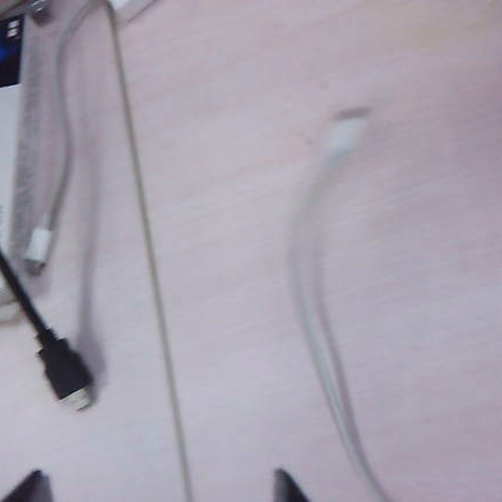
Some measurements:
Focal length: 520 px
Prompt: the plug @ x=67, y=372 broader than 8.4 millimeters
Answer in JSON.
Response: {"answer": true}

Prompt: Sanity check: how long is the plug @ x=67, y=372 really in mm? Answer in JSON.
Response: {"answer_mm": 45}

